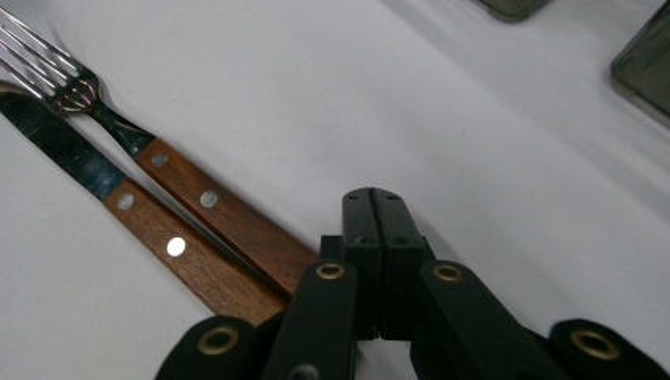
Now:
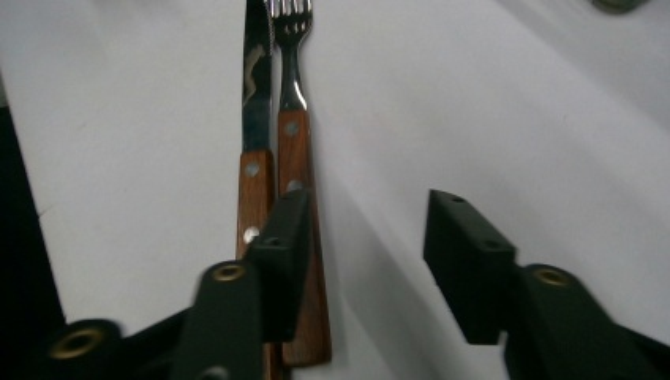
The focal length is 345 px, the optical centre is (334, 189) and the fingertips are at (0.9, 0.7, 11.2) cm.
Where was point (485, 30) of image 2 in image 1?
[380, 43]
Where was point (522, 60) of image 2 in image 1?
[418, 73]
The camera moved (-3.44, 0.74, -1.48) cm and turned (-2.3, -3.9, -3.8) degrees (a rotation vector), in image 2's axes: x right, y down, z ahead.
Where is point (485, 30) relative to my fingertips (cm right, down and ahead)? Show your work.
Match in image 1: (380, 43)
Lens distortion: small
With the camera's turn undone = (380, 43) rotated by (2.3, 3.9, 3.8) degrees = (416, 29)
Parallax in x = 416 - 485 = -69 px
Pixels from centre = 416 - 334 = 82 px
Depth = (focal length * move right - pixels from centre * move ahead) / parallax = (345 * (-3.44) - 82 * (-1.48)) / (-69) = (-1186.8 - (-121.36)) / (-69) = -1065.44 / (-69) = 15.4 cm
Right of the camera = (x - centre x) * depth / focal length = (485 - 334) * 15.4 / 345 = 6.7 cm
Down from the camera = (y - centre y) * depth / focal length = (30 - 189) * 15.4 / 345 = -7.1 cm
From the fingertips = (right, down, depth) - fingertips = (6.7, -7.1, 15.4) - (0.9, 0.7, 11.2) = (5.8, -7.8, 4.2) cm
Between the fingers? no
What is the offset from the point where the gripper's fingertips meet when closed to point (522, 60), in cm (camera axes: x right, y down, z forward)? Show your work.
Match in image 1: (418, 73)
Lens distortion: small
With the camera's turn undone = (418, 73) rotated by (2.3, 3.9, 3.8) degrees = (453, 62)
Parallax in x = 453 - 522 = -69 px
Pixels from centre = 453 - 334 = 119 px
Depth = (focal length * move right - pixels from centre * move ahead) / parallax = (345 * (-3.44) - 119 * (-1.48)) / (-69) = (-1186.8 - (-176.12)) / (-69) = -1010.68 / (-69) = 14.6 cm
Right of the camera = (x - centre x) * depth / focal length = (522 - 334) * 14.6 / 345 = 8.0 cm
Down from the camera = (y - centre y) * depth / focal length = (60 - 189) * 14.6 / 345 = -5.5 cm
From the fingertips = (right, down, depth) - fingertips = (8.0, -5.5, 14.6) - (0.9, 0.7, 11.2) = (7.1, -6.2, 3.4) cm
Between the fingers? no
